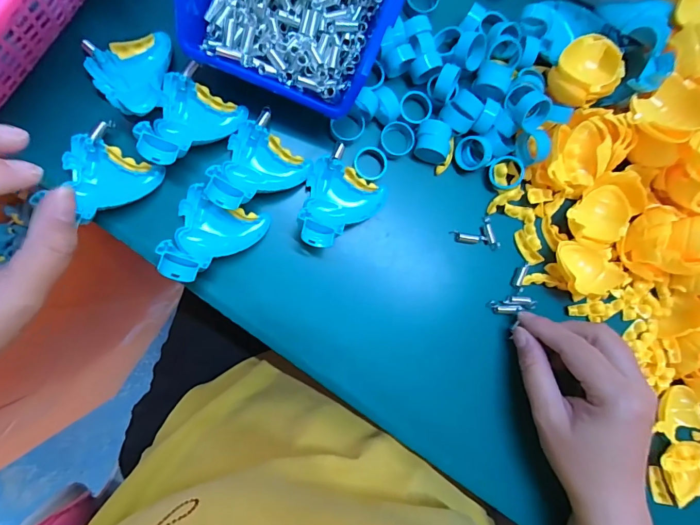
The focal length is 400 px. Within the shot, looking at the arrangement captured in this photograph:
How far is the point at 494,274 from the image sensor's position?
31.7 cm

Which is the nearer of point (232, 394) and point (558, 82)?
point (558, 82)

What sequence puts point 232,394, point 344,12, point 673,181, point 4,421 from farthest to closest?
point 4,421 → point 232,394 → point 673,181 → point 344,12

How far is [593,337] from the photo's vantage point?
273 mm

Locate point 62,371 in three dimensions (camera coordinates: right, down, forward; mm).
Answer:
(-378, 143, 529)

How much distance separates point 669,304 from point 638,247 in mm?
64

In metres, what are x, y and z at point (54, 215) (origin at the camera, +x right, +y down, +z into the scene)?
(-0.138, -0.022, 0.188)

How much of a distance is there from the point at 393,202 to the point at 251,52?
142 millimetres

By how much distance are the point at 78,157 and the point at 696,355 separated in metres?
0.470

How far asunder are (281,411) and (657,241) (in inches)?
12.60

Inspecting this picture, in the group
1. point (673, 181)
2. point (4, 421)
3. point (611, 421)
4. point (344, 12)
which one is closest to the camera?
point (611, 421)

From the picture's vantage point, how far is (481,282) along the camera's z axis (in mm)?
315

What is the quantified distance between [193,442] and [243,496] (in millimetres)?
142

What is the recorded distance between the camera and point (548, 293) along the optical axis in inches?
12.60

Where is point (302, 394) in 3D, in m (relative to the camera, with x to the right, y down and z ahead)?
(-0.041, 0.115, 0.349)

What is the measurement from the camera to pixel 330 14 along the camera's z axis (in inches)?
10.71

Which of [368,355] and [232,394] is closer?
[368,355]

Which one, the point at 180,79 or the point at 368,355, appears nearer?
the point at 180,79

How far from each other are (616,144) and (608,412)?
19.3 cm

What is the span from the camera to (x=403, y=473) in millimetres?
304

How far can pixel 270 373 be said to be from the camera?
0.385 metres

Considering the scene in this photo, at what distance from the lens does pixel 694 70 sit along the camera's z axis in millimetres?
277

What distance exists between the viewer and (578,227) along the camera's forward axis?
0.302m
